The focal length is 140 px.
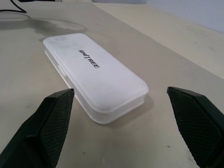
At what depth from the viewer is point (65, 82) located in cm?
20.7

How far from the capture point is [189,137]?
0.074m

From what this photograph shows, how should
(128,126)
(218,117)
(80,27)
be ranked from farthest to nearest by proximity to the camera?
(80,27), (128,126), (218,117)

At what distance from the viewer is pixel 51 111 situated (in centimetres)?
6.6

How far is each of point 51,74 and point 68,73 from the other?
42 millimetres

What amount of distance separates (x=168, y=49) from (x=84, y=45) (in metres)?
0.224

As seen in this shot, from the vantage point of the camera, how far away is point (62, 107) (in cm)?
8.0

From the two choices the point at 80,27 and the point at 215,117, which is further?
the point at 80,27

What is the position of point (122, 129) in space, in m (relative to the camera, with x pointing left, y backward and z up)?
(-0.014, -0.159, -0.053)

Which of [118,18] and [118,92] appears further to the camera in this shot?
[118,18]

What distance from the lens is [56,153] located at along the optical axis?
68 millimetres

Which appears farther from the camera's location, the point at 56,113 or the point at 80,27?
the point at 80,27

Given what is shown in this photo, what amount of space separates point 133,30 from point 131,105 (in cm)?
31.8

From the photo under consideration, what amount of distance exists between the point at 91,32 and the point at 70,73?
0.676ft

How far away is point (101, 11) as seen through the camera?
0.548 m

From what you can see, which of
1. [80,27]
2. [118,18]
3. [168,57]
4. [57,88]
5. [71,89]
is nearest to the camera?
[71,89]

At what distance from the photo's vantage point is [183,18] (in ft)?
2.033

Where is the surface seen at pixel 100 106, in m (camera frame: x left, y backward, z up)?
(0.011, -0.153, -0.025)

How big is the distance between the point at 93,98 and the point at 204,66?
0.946 feet

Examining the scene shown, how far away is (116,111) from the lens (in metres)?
0.160

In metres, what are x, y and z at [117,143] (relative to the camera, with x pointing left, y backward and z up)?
(-0.007, -0.143, -0.062)

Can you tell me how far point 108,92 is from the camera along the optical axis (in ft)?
0.559

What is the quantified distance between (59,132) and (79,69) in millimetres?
136
